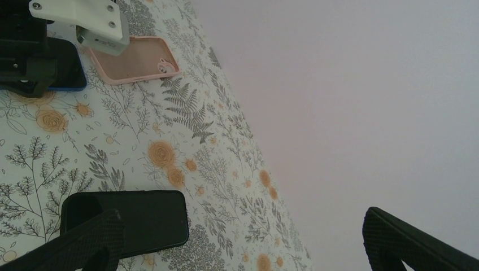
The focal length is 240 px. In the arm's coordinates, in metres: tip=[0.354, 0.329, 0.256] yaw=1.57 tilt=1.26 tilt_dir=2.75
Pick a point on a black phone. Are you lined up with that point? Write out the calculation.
Black phone: pixel (152, 210)
Spot straight below the gripper: below the image
Gap right in the image: about 0.079 m
Gap up in the image: about 0.080 m
Image right, in the arm's axes = (cos(yaw), sin(yaw)) = (cos(1.57), sin(1.57)) = (0.001, 1.000)
Image up, in the arm's axes = (-sin(yaw), cos(yaw)) = (-1.000, 0.001)
Move = gap right * image right + gap up * image up = 0.079 * (0.001, 1.000) + 0.080 * (-1.000, 0.001) = (-0.080, 0.079) m
New position = tip + move = (0.354, 0.329) + (-0.080, 0.079) = (0.274, 0.408) m
Length of the move = sqrt((-0.080)^2 + 0.079^2) = 0.112 m
Lined up (within 0.02 m)? 0.112 >= 0.02, so no
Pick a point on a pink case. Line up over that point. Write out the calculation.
Pink case: pixel (145, 62)
Spot straight below the gripper: below the image
Gap right in the image: about 0.003 m
Gap up in the image: about 0.311 m
Image right, in the arm's axes = (cos(yaw), sin(yaw)) = (cos(1.57), sin(1.57)) = (0.001, 1.000)
Image up, in the arm's axes = (-sin(yaw), cos(yaw)) = (-1.000, 0.001)
Move = gap right * image right + gap up * image up = 0.003 * (0.001, 1.000) + 0.311 * (-1.000, 0.001) = (-0.311, 0.003) m
New position = tip + move = (0.354, 0.329) + (-0.311, 0.003) = (0.043, 0.332) m
Length of the move = sqrt((-0.311)^2 + 0.003^2) = 0.311 m
Already lined up (within 0.02 m)? 0.311 >= 0.02, so no
